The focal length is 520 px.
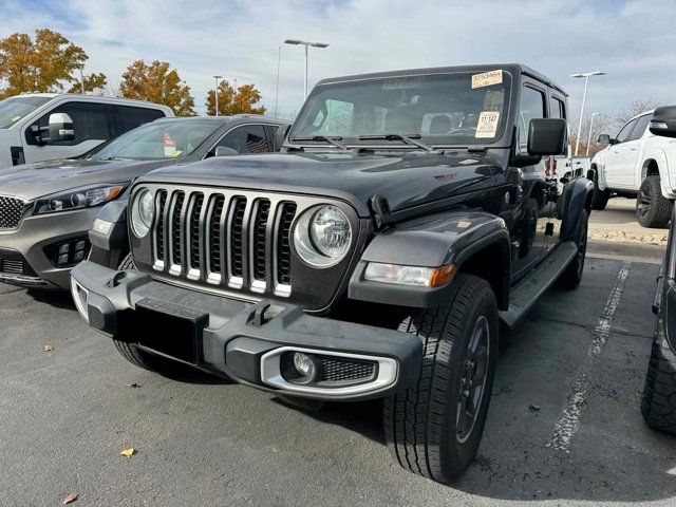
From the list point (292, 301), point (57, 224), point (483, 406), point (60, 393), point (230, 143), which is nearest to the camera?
point (292, 301)

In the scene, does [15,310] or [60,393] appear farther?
[15,310]

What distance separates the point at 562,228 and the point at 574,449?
248cm

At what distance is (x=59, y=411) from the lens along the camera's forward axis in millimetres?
2785

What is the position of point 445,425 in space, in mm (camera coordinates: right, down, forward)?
(415, 665, 2020)

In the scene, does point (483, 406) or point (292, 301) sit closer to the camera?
point (292, 301)

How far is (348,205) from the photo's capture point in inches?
77.4

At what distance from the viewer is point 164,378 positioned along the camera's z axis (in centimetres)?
319

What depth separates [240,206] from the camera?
86.0 inches

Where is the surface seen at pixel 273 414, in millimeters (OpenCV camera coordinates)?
(-346, 857, 2773)

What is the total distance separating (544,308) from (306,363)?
11.3 feet

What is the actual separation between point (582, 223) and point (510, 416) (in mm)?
2988

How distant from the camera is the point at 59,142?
6.79 m

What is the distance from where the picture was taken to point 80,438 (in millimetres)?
2537

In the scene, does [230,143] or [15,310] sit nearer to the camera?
[15,310]

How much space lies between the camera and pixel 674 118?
9.55 ft

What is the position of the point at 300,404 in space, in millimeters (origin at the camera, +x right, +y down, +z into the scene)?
(-147, 588, 2037)

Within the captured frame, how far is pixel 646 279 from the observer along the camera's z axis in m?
5.90

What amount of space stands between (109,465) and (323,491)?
0.98m

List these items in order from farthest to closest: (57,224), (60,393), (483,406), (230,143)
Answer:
(230,143) → (57,224) → (60,393) → (483,406)

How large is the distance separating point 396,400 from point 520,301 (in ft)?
4.86

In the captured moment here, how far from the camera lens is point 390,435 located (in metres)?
2.11

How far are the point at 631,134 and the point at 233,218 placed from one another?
10.2 metres
